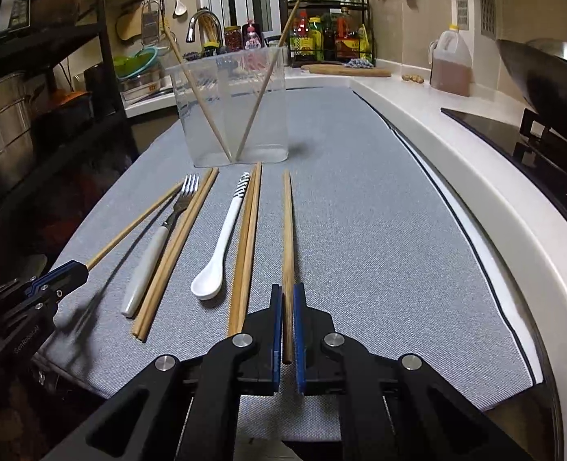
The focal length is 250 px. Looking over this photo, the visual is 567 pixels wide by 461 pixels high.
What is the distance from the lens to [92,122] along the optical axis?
0.61 meters

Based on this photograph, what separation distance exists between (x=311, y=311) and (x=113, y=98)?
970mm

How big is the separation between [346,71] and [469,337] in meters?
0.82

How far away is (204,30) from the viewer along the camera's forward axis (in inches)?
37.99

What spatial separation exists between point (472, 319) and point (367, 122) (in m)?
0.39

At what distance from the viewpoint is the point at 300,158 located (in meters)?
0.33

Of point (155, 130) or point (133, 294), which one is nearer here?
point (133, 294)

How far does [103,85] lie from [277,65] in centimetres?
78.3

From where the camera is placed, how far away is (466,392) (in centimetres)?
9.7

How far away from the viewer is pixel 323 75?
70.3 centimetres

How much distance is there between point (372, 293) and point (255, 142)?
0.24 m

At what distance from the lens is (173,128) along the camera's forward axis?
1.753 feet

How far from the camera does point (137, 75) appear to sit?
916 millimetres

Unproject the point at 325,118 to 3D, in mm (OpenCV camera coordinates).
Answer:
(81, -219, 450)

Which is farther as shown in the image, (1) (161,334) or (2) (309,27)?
(2) (309,27)

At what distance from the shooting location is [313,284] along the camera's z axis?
177 mm

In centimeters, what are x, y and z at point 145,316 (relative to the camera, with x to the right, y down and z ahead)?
(-10.2, 6.3, 15.7)

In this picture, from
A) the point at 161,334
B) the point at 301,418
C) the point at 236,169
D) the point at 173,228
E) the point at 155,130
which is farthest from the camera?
the point at 155,130

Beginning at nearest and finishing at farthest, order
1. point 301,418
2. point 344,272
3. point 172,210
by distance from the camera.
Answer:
point 301,418 < point 344,272 < point 172,210

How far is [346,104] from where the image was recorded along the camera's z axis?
0.53m

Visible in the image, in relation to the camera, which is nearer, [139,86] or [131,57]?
[131,57]

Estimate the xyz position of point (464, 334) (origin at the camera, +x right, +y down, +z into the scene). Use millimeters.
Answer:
(125, 72, 128)

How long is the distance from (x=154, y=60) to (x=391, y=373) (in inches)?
56.59
